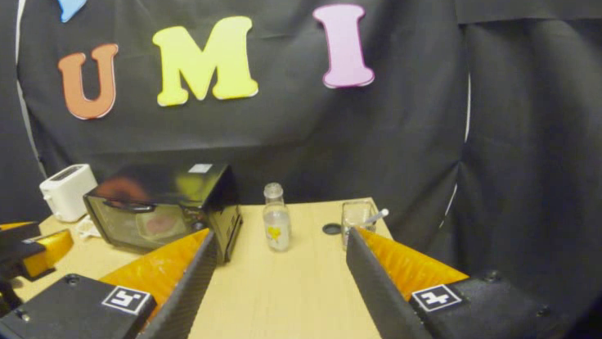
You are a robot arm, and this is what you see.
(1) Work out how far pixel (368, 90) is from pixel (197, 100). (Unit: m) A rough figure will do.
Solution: 0.57 m
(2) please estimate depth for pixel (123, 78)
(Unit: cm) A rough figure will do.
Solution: 73 cm
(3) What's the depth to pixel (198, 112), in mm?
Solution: 808 mm
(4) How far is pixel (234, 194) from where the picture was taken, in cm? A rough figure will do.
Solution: 69 cm
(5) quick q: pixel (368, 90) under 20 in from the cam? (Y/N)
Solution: N
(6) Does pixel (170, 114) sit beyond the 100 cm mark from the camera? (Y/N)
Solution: N
